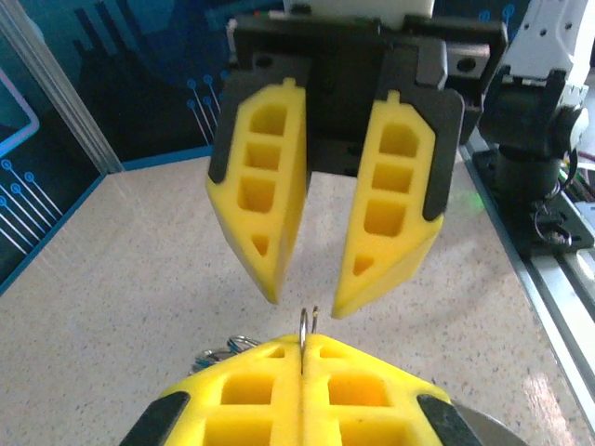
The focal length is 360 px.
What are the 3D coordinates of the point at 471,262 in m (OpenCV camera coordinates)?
(0.185, 0.042, 0.381)

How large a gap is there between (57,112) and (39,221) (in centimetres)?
23.4

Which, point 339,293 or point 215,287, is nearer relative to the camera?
point 339,293

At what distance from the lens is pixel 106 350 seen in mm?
415

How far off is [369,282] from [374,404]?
0.108 feet

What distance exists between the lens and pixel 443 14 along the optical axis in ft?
1.89

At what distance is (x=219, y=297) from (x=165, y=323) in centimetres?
7.0

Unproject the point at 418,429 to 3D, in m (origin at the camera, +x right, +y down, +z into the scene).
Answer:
(0.019, 0.032, 0.055)

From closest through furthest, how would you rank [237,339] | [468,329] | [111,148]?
[468,329], [237,339], [111,148]

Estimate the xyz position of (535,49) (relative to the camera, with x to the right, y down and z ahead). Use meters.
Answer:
(0.218, -0.158, 0.327)

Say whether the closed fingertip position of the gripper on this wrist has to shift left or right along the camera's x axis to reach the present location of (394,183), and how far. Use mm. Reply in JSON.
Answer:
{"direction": "right", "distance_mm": 27}

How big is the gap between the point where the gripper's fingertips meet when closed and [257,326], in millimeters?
308

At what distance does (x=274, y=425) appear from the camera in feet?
0.18

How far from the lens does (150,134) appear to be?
79.6 cm

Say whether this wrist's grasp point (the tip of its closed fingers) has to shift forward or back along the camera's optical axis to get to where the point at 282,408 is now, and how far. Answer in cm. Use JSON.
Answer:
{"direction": "back", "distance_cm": 3.3}

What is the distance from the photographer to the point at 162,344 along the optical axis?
1.317ft

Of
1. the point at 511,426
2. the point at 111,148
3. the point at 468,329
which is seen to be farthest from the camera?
the point at 111,148

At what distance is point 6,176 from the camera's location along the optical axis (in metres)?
0.62

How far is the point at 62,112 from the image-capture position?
742mm

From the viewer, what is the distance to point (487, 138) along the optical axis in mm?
385

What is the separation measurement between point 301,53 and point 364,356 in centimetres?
9.7

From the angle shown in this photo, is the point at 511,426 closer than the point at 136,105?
Yes

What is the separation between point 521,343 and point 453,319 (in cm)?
5.7

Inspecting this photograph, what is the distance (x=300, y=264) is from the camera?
0.44m

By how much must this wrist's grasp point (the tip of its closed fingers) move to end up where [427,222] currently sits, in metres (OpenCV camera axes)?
(0.034, -0.034, 0.005)

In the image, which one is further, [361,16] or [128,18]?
[128,18]

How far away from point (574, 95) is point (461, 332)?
0.24 metres
